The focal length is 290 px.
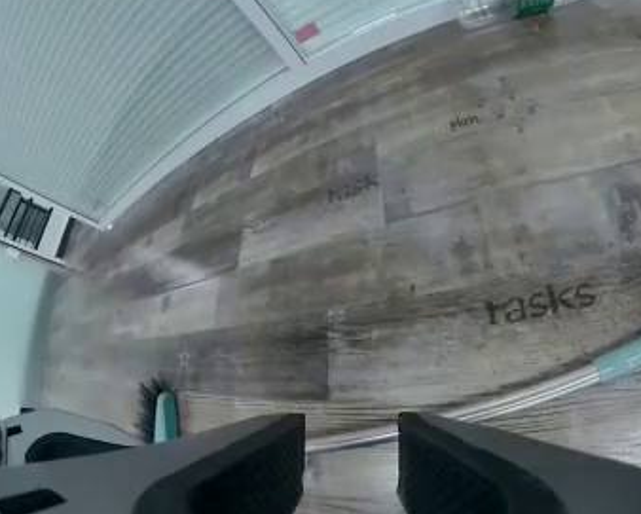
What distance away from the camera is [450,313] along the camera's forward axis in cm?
25.7

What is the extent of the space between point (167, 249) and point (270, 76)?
46.9 cm

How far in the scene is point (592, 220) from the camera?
0.204 m

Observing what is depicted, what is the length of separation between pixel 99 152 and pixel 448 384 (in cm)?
110.8

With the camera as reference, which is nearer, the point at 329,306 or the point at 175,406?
the point at 329,306

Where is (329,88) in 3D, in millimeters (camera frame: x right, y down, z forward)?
(12, -344, 541)

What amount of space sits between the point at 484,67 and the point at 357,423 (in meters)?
0.511

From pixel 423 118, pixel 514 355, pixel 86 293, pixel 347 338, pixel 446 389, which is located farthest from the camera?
pixel 86 293

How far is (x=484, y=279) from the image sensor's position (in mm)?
250

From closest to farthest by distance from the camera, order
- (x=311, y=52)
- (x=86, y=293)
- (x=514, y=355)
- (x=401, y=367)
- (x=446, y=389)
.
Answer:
1. (x=514, y=355)
2. (x=446, y=389)
3. (x=401, y=367)
4. (x=311, y=52)
5. (x=86, y=293)

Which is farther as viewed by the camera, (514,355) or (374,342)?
(374,342)

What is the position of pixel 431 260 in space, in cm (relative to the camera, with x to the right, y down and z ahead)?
(11.7, 0.3, 28.9)

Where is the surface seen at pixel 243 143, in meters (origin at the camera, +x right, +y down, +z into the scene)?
(-0.181, -0.265, 0.645)

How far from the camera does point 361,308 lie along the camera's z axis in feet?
1.037

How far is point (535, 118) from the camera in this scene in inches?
10.81

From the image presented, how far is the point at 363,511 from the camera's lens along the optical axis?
22.7cm

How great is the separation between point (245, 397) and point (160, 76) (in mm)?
736

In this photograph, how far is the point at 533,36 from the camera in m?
0.316

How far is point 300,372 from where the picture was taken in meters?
0.330

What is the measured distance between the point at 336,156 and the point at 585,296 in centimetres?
37.7

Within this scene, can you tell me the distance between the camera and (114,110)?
26.38 inches

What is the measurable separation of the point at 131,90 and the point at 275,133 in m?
0.434

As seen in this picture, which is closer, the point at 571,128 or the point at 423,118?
the point at 571,128
